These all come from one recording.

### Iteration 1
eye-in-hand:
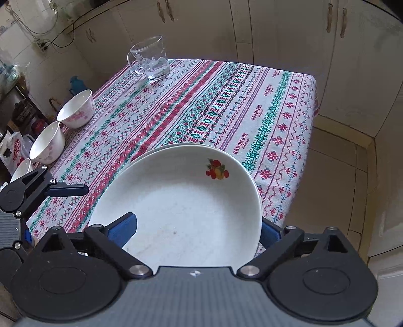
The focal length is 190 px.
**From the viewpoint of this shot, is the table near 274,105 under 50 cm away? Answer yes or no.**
Yes

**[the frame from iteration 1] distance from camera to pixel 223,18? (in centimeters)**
64.5 cm

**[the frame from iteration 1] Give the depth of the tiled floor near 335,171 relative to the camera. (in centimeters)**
73.9 cm


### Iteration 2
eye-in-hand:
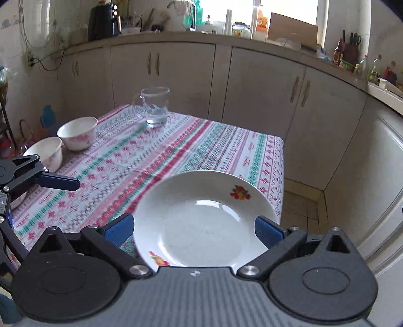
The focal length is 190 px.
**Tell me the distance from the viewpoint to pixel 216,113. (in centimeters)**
102.7 cm

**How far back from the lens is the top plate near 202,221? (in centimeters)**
25.8 cm

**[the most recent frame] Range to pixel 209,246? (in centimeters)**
22.8 cm

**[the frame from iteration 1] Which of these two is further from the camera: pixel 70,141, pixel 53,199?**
Pixel 70,141


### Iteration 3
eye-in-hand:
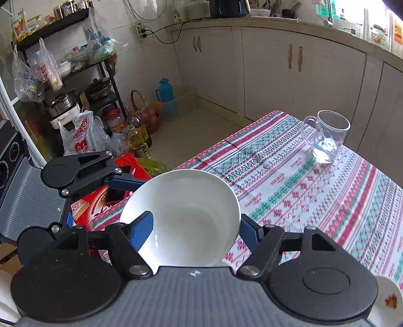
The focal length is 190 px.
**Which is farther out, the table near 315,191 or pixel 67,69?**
Pixel 67,69


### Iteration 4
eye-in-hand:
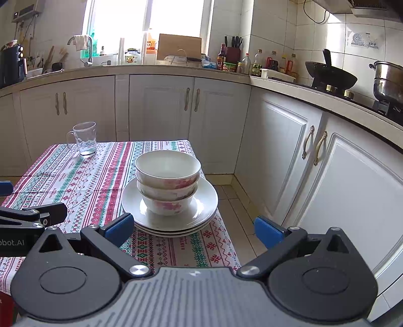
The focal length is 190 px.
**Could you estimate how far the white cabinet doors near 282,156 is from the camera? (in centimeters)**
82.9 cm

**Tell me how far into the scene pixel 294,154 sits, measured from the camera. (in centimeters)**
73.5 cm

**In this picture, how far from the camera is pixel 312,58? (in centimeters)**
100.8 cm

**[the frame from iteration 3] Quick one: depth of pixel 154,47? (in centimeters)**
138.1 cm

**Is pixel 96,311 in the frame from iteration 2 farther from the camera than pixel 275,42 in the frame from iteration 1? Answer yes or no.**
No

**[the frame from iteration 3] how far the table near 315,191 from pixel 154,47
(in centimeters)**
168.7 cm

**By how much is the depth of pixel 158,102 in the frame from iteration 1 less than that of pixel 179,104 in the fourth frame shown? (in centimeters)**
72.7 cm

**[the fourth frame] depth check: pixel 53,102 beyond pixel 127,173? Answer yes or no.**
Yes

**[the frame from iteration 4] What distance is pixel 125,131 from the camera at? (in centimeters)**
109.3 cm

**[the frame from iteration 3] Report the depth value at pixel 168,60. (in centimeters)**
152.3 cm

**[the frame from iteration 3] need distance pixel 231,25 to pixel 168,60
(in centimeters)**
80.9 cm

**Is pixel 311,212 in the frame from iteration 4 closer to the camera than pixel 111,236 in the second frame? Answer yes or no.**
No

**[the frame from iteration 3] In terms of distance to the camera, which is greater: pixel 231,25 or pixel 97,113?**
Pixel 97,113

